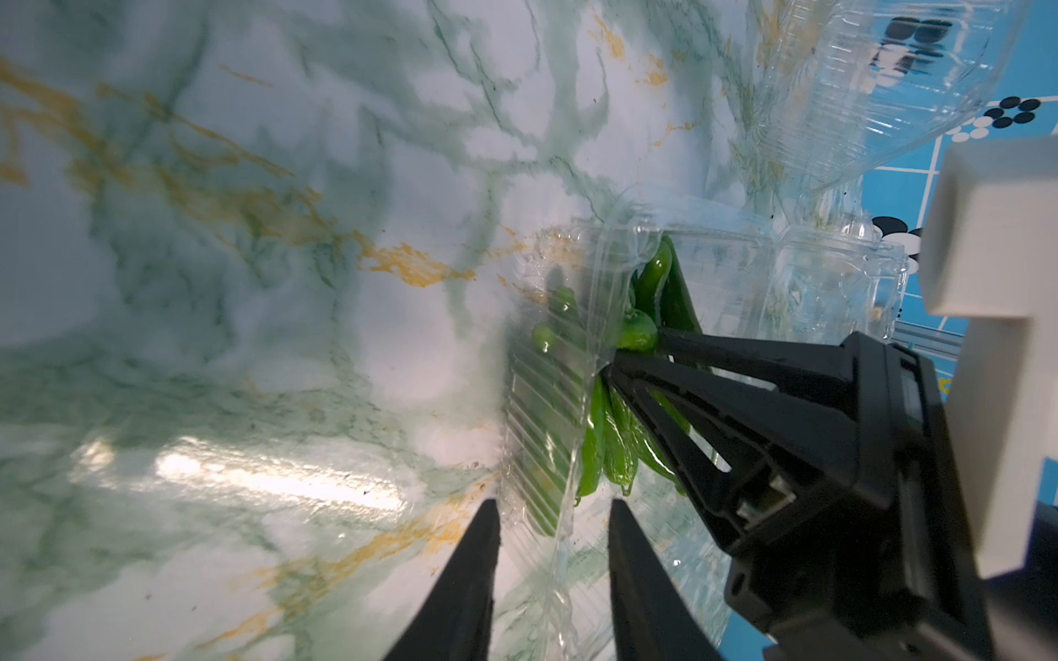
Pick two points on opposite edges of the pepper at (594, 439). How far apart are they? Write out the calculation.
Physical span ≈ 5.5 cm
Edge pixels: (588, 494), (602, 380)
Span in the image = sqrt((602 - 588)^2 + (494 - 380)^2) = 115 px
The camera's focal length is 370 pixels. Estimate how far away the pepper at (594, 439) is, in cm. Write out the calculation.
Distance = focal length * physical span / span in the image = 370 * 5.5 / 115 = 17.7 cm
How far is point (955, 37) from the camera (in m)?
0.366
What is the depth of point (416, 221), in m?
0.119
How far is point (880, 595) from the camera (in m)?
0.100
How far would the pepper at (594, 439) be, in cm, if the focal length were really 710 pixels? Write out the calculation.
Distance = focal length * physical span / span in the image = 710 * 5.5 / 115 = 34.0 cm
